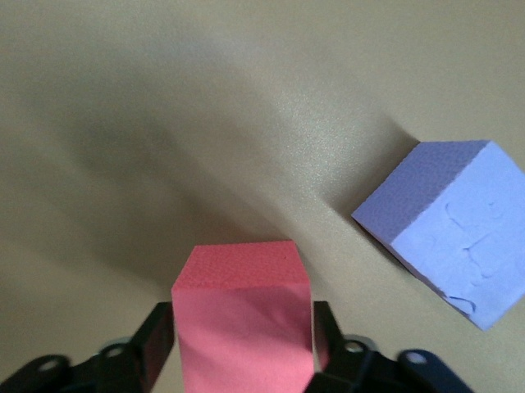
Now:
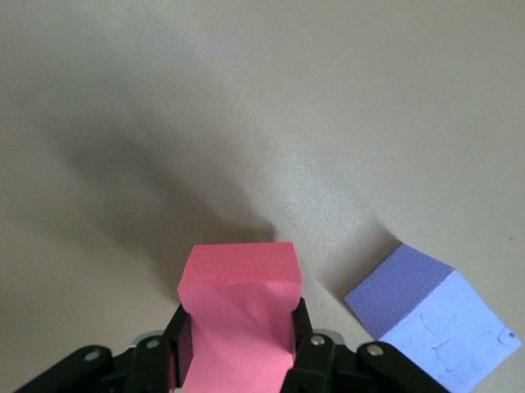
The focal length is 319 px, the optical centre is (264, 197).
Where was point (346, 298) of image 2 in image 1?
[354, 214]
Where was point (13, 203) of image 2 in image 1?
out of view
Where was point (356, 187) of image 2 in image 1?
[356, 74]
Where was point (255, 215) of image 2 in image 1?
[234, 119]
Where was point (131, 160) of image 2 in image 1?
[79, 62]
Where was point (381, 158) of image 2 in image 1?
[385, 33]
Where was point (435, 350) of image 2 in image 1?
[467, 251]
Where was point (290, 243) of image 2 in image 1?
[269, 127]
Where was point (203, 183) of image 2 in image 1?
[167, 83]
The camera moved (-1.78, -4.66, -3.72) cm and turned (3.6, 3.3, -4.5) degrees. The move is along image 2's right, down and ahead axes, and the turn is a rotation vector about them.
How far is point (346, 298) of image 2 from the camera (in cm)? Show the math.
In image 1: (354, 214)
Lens distortion: small
Corrected for the turn = (354, 214) rotated by (-3.6, -3.3, 4.5) degrees = (333, 240)
Parallax in y = 240 - 298 = -58 px
Pixels from centre = 240 - 197 = 43 px
Depth = (focal length * move down - pixels from centre * move ahead) / parallax = (319 * (-4.66) - 43 * (-3.72)) / (-58) = (-1486.54 - (-159.96)) / (-58) = -1326.58 / (-58) = 22.9 cm
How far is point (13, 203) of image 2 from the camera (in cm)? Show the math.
In image 1: out of view, so can't triangulate
Estimated depth ≈ 20.4 cm
